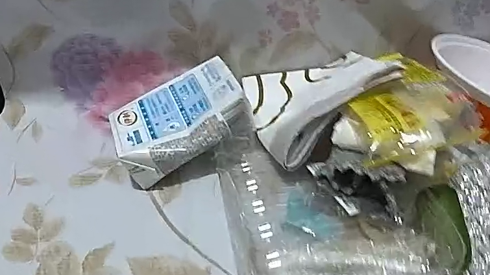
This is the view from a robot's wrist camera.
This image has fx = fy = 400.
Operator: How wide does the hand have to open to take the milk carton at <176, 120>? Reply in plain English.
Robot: The true width of the milk carton at <176, 120> is 4.2 inches.
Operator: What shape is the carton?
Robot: The carton is a rectangular box.
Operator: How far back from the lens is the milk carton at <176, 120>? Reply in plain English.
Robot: The distance between the lens and the milk carton at <176, 120> is 12.0 inches.
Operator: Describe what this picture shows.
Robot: A blue-and-white carton lies on a floral-patterned surface next to a clear plastic container, a folded white item with dark lines, a yellow wrapper, crumpled foil and part of a white bowl.
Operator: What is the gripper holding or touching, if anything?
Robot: No gripper can be clearly made out in the photo, so I can't see it holding or touching anything.
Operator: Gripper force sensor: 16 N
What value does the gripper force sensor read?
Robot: The gripper force sensor reads 16 N.
